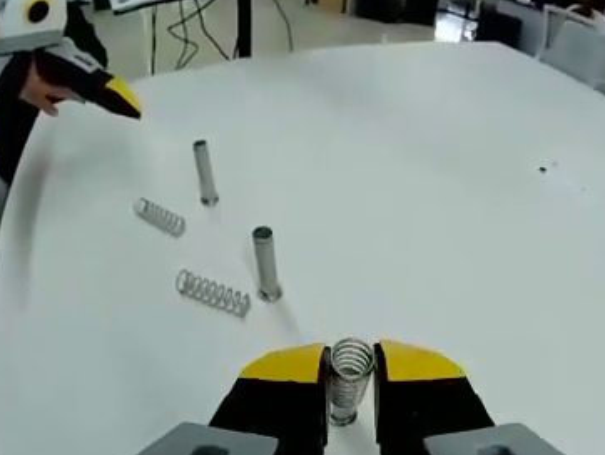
the depth at point (493, 138) in centimeters?

40.1cm

How far is the spring near (350, 383) from where the picture was taken in centimeters?

11.8cm

Range to point (520, 241) in centimeters?

26.5cm

Give the depth of point (427, 296) relative to the camera. Answer in centimeters.

23.0cm

Estimate how far from the lens point (567, 352) is. Answer in centimeters.

18.5cm

Between point (513, 286) and point (345, 447), which is at greater depth?

Point (513, 286)

